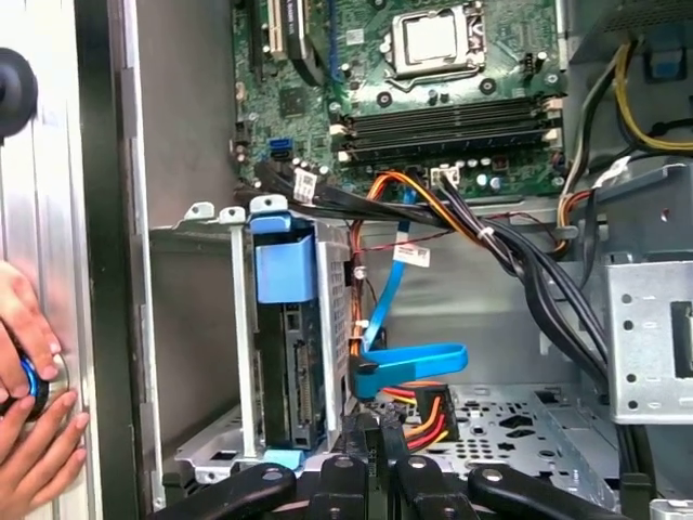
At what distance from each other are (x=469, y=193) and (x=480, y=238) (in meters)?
0.067

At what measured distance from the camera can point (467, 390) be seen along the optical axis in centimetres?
33.0

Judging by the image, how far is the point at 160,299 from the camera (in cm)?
23.9

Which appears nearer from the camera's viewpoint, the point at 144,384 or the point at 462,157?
the point at 144,384

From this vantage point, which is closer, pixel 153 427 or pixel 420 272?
pixel 153 427

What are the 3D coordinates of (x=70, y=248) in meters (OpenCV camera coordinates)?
(-0.255, -0.016, 0.396)

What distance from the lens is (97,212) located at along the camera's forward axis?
190 millimetres

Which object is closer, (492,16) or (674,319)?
(674,319)

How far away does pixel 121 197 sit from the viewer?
0.190m

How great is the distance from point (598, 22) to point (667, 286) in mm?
186

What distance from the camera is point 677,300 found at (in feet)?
0.517

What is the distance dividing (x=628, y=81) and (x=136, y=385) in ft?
1.185

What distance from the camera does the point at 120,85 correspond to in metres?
0.192

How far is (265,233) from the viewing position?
0.195m

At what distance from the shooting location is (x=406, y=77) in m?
0.317

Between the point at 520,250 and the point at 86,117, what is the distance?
231 mm

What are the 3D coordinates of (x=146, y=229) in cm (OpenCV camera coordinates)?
(-9.0, -1.7, 19.3)

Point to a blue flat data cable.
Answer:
(412, 363)
